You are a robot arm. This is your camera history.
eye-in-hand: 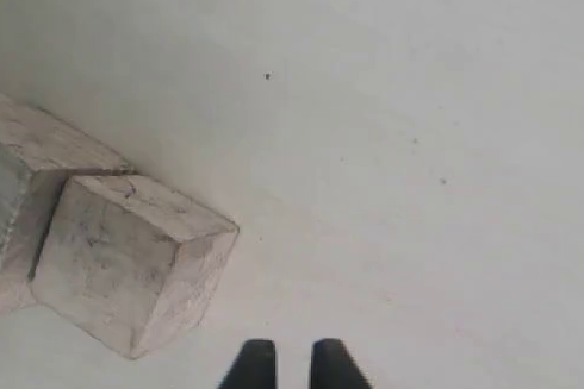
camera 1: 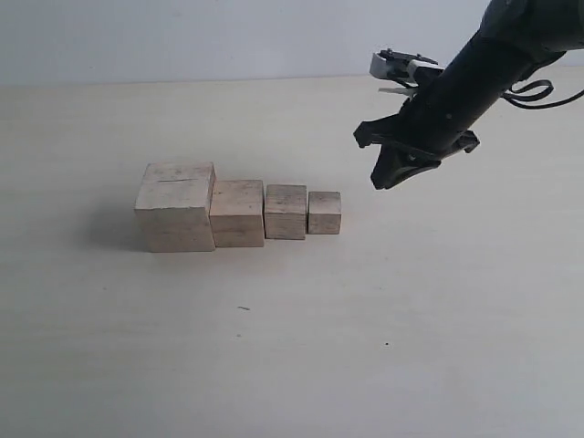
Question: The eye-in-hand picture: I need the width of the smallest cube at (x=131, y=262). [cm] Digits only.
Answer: 5.5

